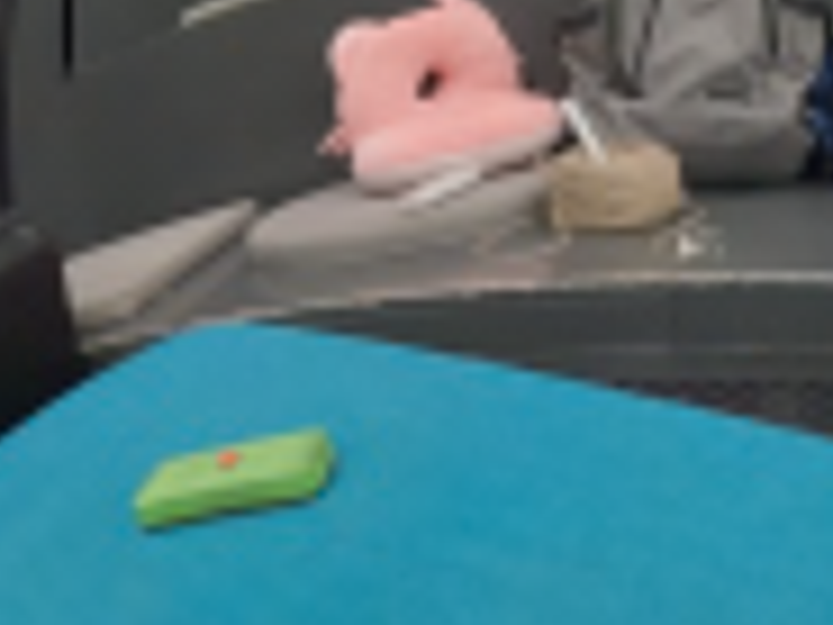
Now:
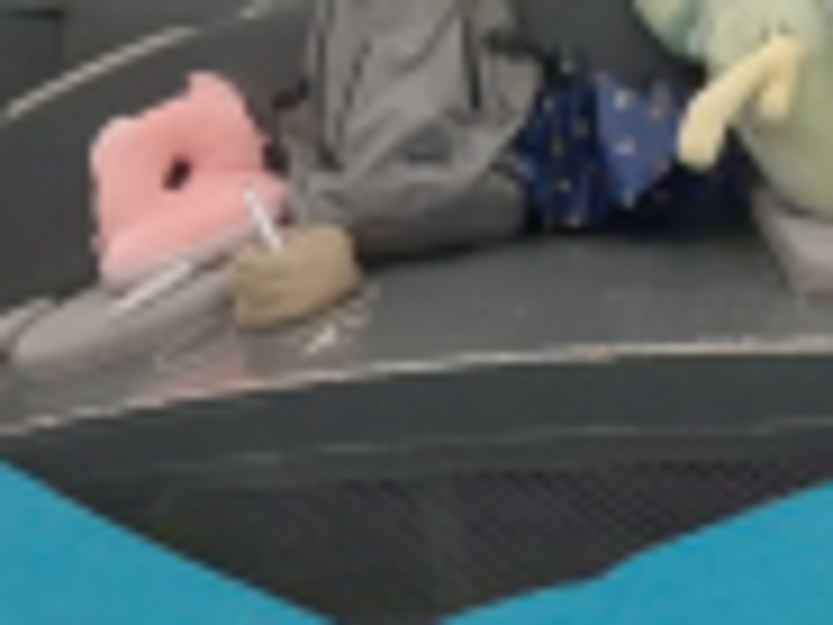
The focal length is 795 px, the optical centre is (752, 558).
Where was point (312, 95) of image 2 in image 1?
[602, 22]
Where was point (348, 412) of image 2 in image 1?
[757, 313]
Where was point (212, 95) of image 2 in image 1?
[464, 11]
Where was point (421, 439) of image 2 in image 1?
[824, 345]
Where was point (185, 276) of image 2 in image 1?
[475, 179]
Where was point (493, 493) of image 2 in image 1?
out of view
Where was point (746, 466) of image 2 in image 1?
out of view
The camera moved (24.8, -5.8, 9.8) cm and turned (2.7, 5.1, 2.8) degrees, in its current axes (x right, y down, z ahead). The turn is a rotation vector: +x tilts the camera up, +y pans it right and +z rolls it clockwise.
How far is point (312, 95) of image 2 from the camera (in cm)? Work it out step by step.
In image 1: (602, 22)
Lens distortion: too large to triangulate
Depth ≈ 73.1 cm
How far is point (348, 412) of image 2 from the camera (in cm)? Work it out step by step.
In image 1: (757, 313)
Lens distortion: too large to triangulate
Depth ≈ 54.6 cm
